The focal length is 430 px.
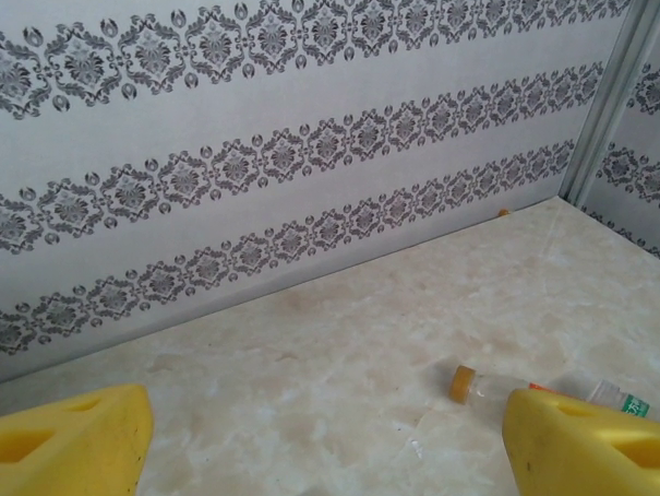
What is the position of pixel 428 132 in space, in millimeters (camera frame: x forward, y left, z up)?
(608, -139, 162)

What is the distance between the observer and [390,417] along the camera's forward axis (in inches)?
18.77

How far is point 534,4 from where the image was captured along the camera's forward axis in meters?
0.56

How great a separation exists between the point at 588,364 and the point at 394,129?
0.39 m

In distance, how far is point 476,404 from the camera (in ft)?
1.60

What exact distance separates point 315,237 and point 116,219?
0.871 ft

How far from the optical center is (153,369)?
0.53 metres

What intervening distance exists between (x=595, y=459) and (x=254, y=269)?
55.9 centimetres

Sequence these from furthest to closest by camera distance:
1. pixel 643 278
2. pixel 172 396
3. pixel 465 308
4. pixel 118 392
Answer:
1. pixel 643 278
2. pixel 465 308
3. pixel 172 396
4. pixel 118 392

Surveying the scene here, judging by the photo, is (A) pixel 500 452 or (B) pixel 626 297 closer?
(A) pixel 500 452

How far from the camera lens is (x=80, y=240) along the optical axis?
1.526 ft

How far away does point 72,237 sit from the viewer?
46.0cm

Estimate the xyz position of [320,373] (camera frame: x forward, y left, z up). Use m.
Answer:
(0.522, 0.012, -0.152)

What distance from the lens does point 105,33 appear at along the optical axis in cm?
37.1

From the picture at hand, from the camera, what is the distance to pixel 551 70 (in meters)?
0.65

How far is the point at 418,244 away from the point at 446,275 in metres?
0.09

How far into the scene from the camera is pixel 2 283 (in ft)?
1.48

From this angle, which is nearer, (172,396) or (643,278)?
(172,396)

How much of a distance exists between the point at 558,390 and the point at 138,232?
0.52 meters

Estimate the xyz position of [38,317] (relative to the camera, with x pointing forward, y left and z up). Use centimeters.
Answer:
(49.3, 34.1, -8.1)

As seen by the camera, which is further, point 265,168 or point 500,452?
point 265,168

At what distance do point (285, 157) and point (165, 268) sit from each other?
0.20m

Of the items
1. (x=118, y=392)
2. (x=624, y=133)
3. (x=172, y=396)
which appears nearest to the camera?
(x=118, y=392)
